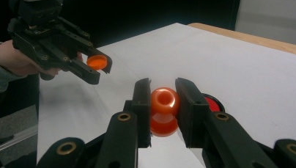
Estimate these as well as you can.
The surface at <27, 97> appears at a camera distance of 47.7 inches.
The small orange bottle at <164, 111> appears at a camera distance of 3.5 inches.
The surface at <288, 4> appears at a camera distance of 47.1 inches.
